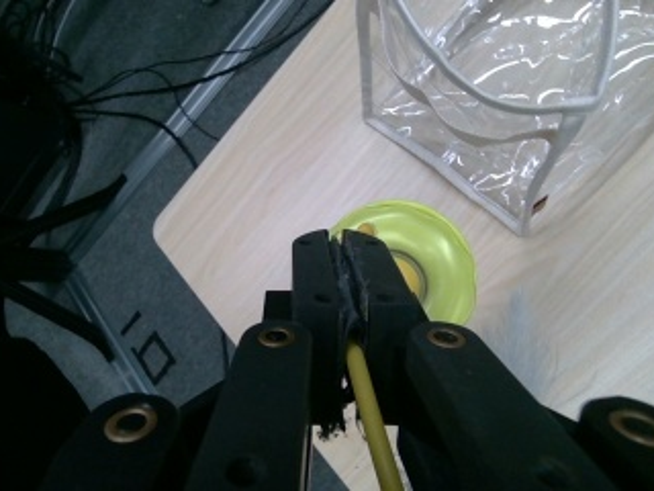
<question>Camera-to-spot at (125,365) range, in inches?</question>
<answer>54.5 inches</answer>
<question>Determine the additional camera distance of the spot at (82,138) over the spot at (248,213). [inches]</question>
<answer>40.6 inches</answer>
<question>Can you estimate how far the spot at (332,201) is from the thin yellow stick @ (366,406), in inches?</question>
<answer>16.8 inches</answer>
